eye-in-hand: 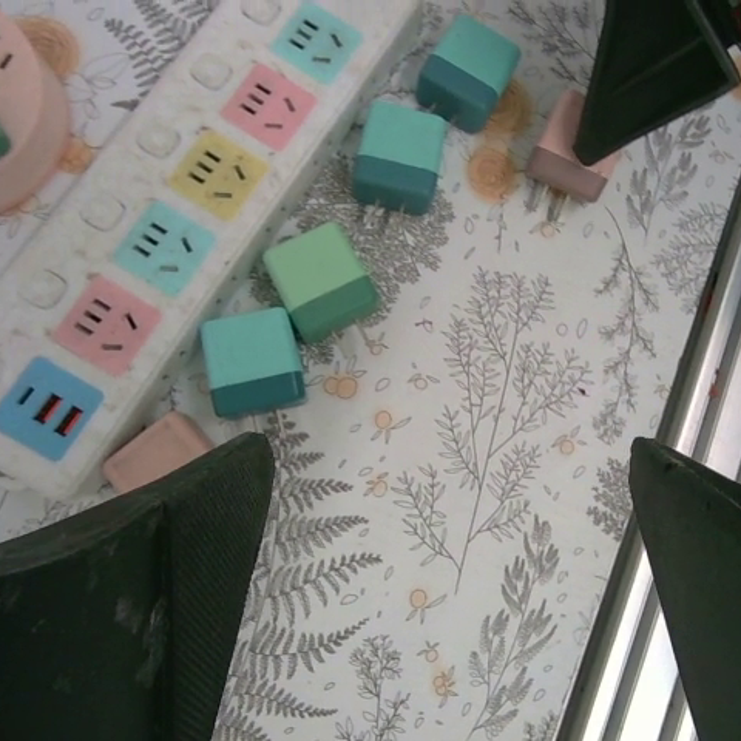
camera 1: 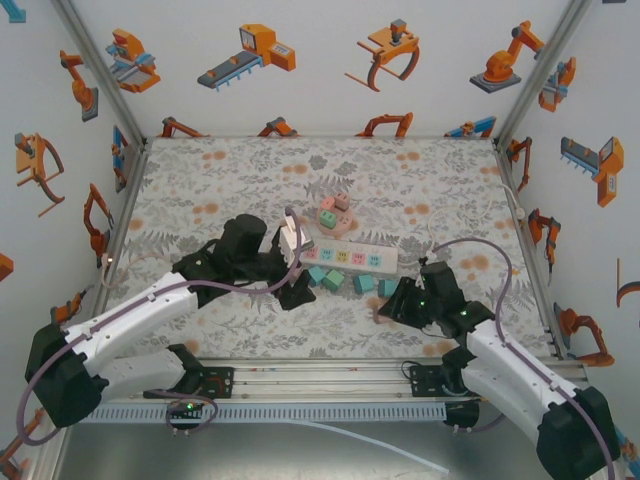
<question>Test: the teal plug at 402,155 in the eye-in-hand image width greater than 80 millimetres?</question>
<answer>No.</answer>
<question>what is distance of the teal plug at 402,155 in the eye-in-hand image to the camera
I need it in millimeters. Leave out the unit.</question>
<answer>297</answer>
